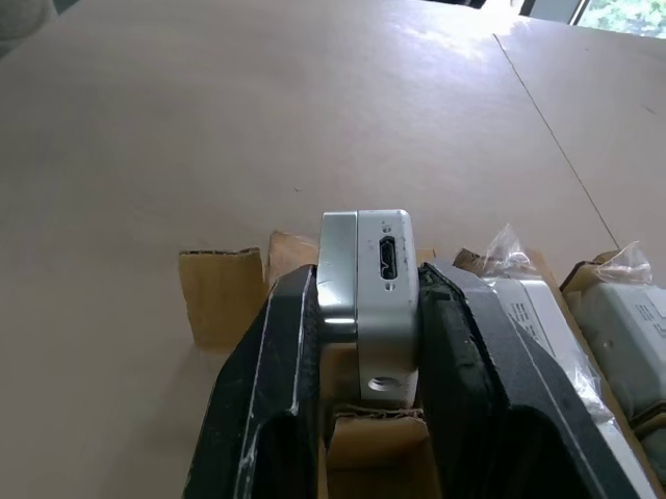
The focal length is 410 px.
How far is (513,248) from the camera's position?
140 mm

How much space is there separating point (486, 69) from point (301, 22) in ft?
0.627

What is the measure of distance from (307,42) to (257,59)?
0.068 meters

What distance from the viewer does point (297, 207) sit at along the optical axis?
0.217 m

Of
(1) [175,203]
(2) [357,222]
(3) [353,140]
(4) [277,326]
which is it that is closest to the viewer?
(4) [277,326]

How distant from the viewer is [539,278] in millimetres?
134

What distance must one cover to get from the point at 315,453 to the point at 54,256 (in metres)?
0.160

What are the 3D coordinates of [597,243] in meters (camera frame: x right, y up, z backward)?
(0.152, 0.003, -0.229)

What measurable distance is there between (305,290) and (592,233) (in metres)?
0.220

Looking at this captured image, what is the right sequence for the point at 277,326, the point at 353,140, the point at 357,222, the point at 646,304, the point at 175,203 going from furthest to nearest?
the point at 353,140
the point at 175,203
the point at 646,304
the point at 357,222
the point at 277,326

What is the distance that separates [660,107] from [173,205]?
41.5 cm

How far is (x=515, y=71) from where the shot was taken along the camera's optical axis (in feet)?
1.273

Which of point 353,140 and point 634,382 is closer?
point 634,382

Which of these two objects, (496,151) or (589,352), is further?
(496,151)

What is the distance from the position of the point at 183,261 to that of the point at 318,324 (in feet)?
0.188

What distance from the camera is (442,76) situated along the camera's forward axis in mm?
361

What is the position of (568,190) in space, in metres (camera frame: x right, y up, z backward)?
(0.155, 0.038, -0.262)

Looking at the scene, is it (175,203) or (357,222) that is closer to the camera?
(357,222)

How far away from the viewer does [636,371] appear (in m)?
0.116

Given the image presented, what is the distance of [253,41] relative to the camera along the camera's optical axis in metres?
0.367

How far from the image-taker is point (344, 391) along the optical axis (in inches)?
3.76

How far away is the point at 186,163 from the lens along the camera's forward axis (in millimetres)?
229

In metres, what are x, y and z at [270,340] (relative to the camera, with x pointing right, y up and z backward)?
(-0.010, -0.015, -0.068)
